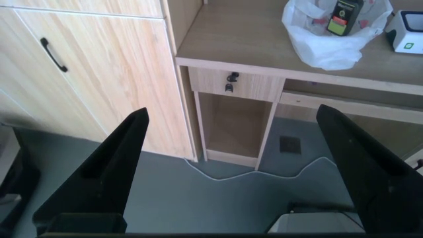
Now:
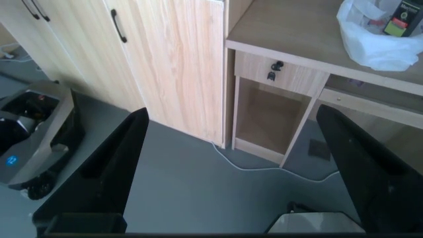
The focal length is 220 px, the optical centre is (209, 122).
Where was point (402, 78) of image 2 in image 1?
[351, 75]
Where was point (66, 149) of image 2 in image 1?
[18, 197]
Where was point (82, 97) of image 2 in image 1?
[31, 133]
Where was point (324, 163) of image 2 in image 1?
[296, 157]
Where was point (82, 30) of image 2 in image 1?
[12, 63]
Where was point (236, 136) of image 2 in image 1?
[207, 148]
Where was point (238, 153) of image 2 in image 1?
[212, 163]
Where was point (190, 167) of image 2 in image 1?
[164, 189]
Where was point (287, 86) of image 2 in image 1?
[247, 95]
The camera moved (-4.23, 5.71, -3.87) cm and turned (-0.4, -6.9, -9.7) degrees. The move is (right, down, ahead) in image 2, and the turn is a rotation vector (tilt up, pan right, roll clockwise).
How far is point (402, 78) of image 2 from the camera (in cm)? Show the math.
Same point in image 1: (351, 75)
Lens distortion: small
Without the rotation = (351, 75) rotated by (0.4, 6.9, 9.7) degrees = (399, 98)
Parallax in y = 98 - 78 = 20 px
Pixels from centre = 98 - 122 = -24 px
Depth = (focal length * move down - pixels from centre * move ahead) / parallax = (220 * 5.71 - (-24) * (-3.87)) / 20 = (1256.2 - 92.88) / 20 = 1163.32 / 20 = 58.2 cm
